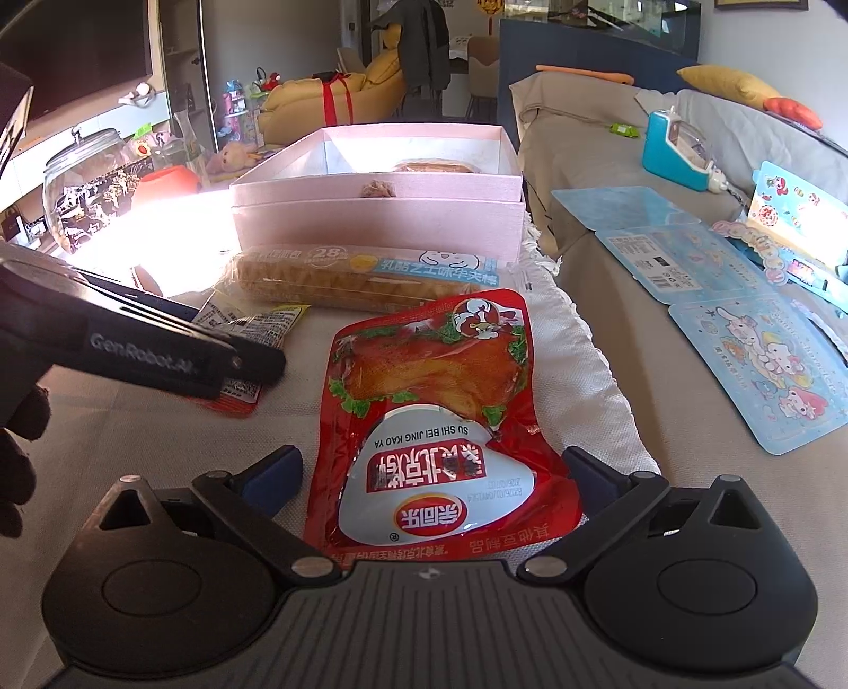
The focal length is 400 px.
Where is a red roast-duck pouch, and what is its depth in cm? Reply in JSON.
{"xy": [437, 462], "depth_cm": 13.5}
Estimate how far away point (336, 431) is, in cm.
15.9
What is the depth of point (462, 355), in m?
0.17
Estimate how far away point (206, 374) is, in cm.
11.2
